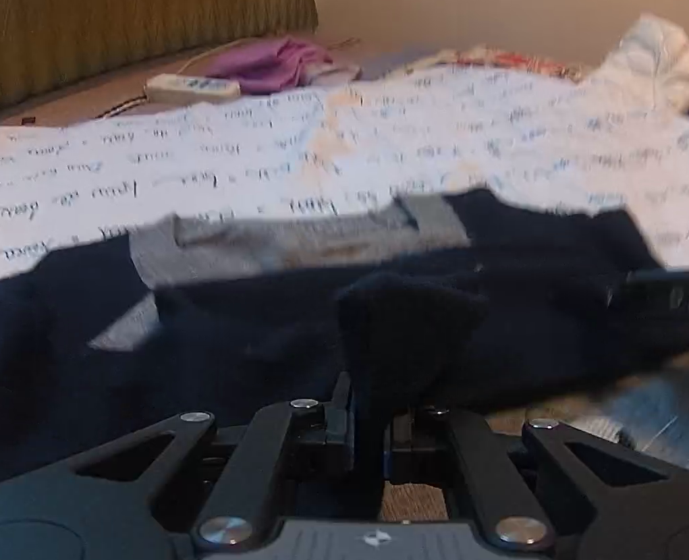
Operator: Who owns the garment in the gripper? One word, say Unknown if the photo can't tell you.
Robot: Unknown
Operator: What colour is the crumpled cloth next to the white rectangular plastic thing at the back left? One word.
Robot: Purple
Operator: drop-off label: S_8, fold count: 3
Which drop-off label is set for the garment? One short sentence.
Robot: The drop-off label is S_8.
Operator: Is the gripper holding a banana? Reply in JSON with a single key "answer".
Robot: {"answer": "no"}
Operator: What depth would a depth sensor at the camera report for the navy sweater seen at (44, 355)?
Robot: 0.194 meters
